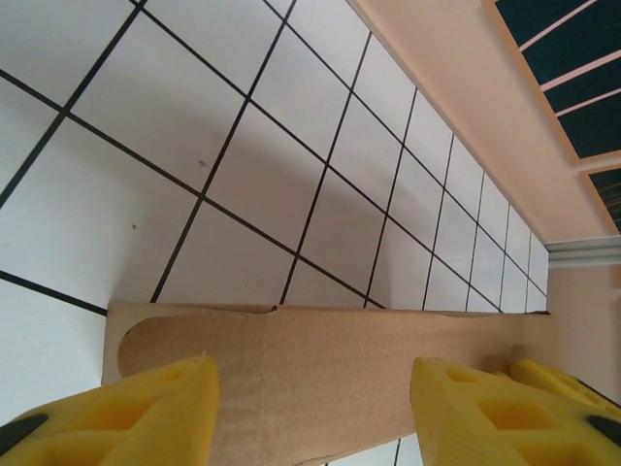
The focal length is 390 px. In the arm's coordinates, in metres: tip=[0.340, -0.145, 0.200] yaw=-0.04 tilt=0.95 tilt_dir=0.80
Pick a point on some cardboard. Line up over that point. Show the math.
Cardboard: at (315, 379)
Spot straight below the gripper: (100, 335)
Error right in the picture ≈ 0.035 m
Error up in the picture ≈ -0.010 m
Picture right, in the arm's axes = (cos(yaw), sin(yaw)) = (cos(-0.04), sin(-0.04)) = (0.999, -0.040)
Picture up, in the arm's axes = (-sin(yaw), cos(yaw)) = (0.040, 0.999)
Move = error right * picture right + error up * picture up = 0.035 * (0.999, -0.040) + (-0.010) * (0.040, 0.999) = (0.035, -0.011) m
Target = tip + move = (0.340, -0.145) + (0.035, -0.011) = (0.375, -0.156) m
Length of the move = sqrt(0.035^2 + (-0.011)^2) = 0.037 m
Already lined up (within 0.02 m)? 0.037 >= 0.02, so no
